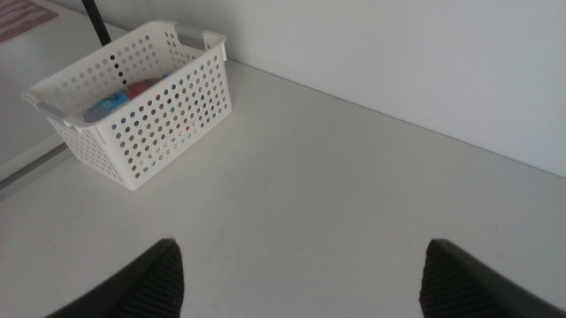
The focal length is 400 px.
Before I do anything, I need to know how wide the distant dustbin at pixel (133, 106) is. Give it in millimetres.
303 millimetres, roughly.
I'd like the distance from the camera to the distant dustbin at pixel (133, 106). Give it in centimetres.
It's 54.6 centimetres away.
